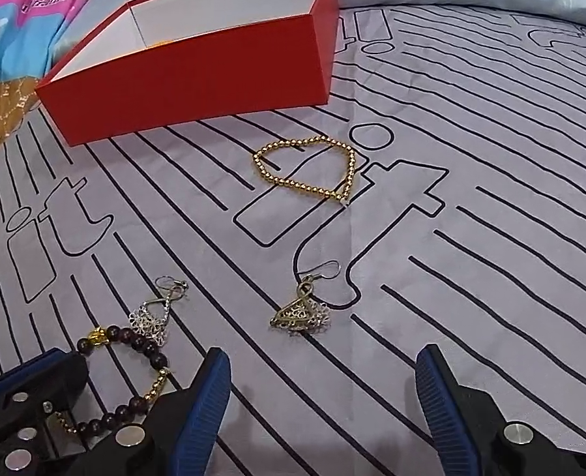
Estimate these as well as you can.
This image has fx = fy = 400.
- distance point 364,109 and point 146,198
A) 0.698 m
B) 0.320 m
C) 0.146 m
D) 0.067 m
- C) 0.146 m
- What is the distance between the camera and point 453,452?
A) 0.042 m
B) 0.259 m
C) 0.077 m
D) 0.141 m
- C) 0.077 m
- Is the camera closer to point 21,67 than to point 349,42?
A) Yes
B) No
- B) No
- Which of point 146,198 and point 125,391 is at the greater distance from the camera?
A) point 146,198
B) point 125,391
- A) point 146,198
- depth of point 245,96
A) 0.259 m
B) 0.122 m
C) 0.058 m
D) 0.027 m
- A) 0.259 m
